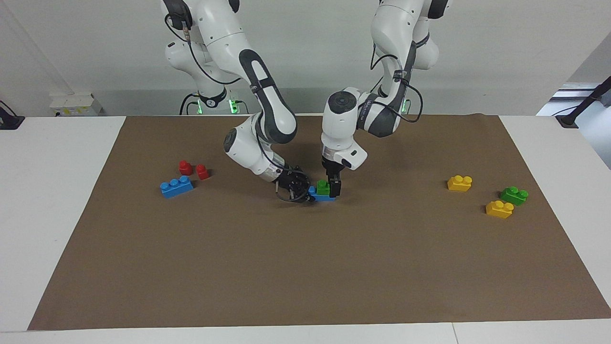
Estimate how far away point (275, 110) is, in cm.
76.5
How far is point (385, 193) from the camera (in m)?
1.025
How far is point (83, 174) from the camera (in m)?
1.045
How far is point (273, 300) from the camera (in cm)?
81.8
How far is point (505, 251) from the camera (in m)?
0.912
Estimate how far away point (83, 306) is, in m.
0.796
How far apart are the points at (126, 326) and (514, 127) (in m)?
1.538
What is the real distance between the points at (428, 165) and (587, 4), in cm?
141.8
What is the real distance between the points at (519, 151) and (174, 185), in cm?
129.3
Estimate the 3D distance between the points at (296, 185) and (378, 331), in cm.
46.7
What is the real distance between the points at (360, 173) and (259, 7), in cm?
103.4
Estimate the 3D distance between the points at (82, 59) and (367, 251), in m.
1.880
